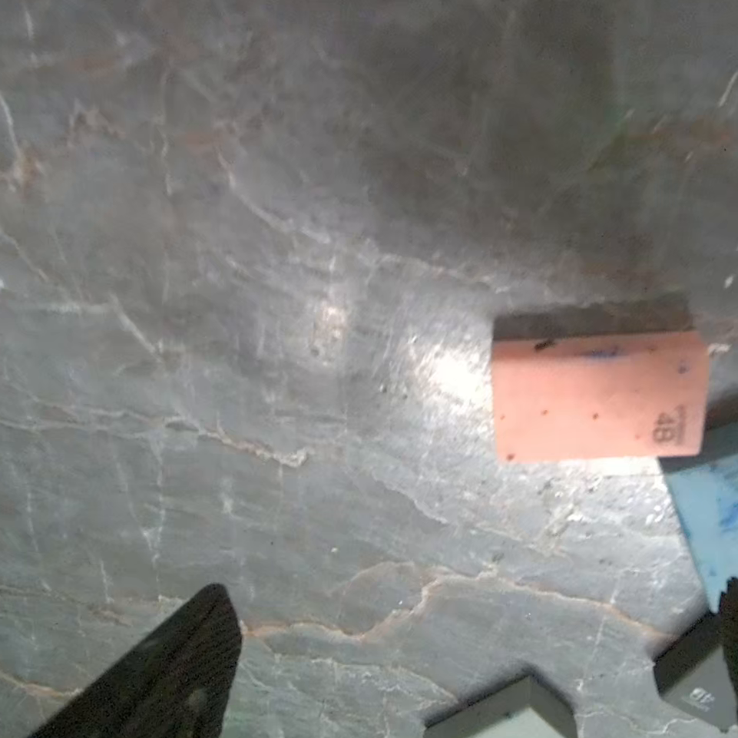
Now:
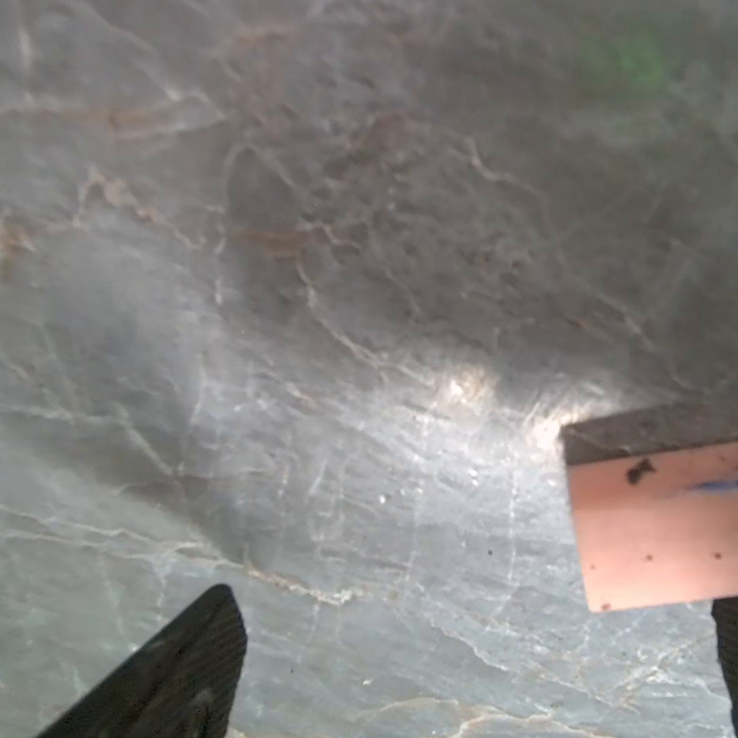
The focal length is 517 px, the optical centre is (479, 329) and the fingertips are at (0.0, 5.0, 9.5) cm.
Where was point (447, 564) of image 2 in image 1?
[374, 413]
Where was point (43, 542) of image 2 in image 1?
[67, 430]
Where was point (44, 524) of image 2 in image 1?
[67, 412]
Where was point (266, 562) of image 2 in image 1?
[235, 428]
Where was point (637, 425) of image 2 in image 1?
[489, 257]
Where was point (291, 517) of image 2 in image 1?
[247, 381]
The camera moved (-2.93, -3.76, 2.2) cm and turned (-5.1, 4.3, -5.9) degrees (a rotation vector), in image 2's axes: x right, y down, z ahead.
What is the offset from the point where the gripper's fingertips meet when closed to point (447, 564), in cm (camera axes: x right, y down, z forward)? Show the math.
Same point in image 1: (374, 413)
Lens distortion: small
With the camera's turn undone = (374, 413) rotated by (5.1, -4.3, 5.9) degrees = (328, 354)
Shift in y = 354 − 564 = -210 px
Pixels from centre = 354 − 329 = 25 px
Depth = (focal length × move down − pixels from centre × move ahead) / shift = (517 × (-3.76) − 25 × 2.2) / (-210) = (-1943.92 − 55) / (-210) = -1998.92 / (-210) = 9.5 cm
Right of the camera ≈ -0.6 cm
Down from the camera ≈ 4.1 cm
From the fingertips = (right, down, depth) − fingertips = (-0.6, 4.1, 9.5) − (0.0, 5.0, 9.5) = (-0.6, -0.9, 0.0) cm
Between the fingers? yes
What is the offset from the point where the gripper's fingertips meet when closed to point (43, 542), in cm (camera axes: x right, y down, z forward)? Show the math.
Same point in image 1: (67, 430)
Lens distortion: small
With the camera's turn undone = (67, 430) rotated by (5.1, -4.3, 5.9) degrees = (-2, 341)
Shift in y = 341 − 542 = -201 px
Pixels from centre = 341 − 329 = 12 px
Depth = (focal length × move down − pixels from centre × move ahead) / shift = (517 × (-3.76) − 12 × 2.2) / (-201) = (-1943.92 − 26.4) / (-201) = -1970.32 / (-201) = 9.8 cm
Right of the camera ≈ -8.3 cm
Down from the camera ≈ 3.8 cm
From the fingertips = (right, down, depth) − fingertips = (-8.3, 3.8, 9.8) − (0.0, 5.0, 9.5) = (-8.3, -1.2, 0.3) cm
Between the fingers? no
